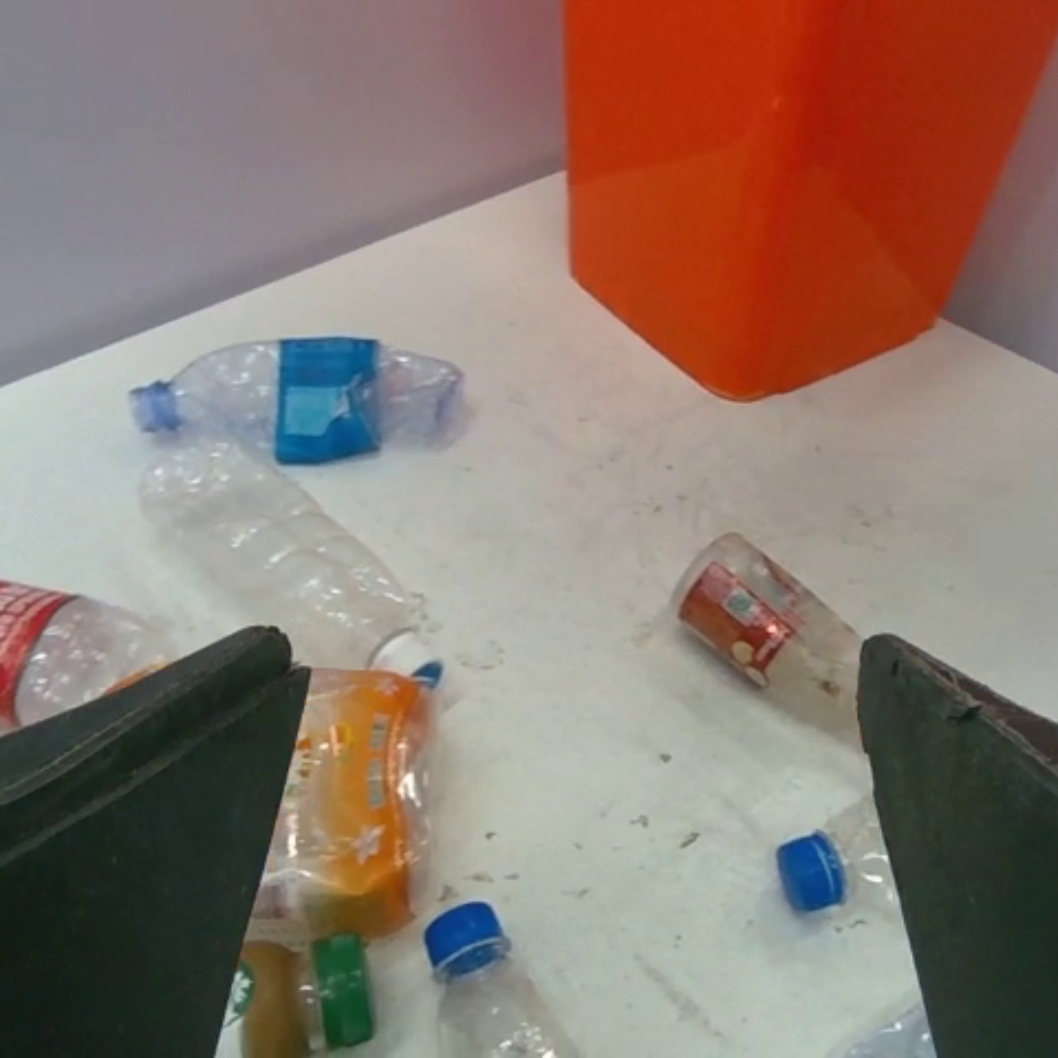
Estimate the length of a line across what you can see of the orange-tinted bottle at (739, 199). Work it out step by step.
Real span ~ 30.1 cm
Opposite edges: (571, 199), (986, 199)
Span in the image = 986 - 571 = 415 px
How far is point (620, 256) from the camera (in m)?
0.714
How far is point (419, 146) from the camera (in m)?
0.808
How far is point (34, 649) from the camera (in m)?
0.434
